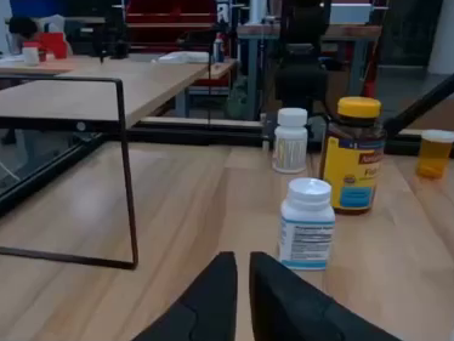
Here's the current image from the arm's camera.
### Whats the length of the white-capped bottle seen at (307, 211)
Roughly 3.5 inches.

### Can you estimate how wide the white-capped bottle seen at (307, 211) actually is?
Probably around 1.9 inches.

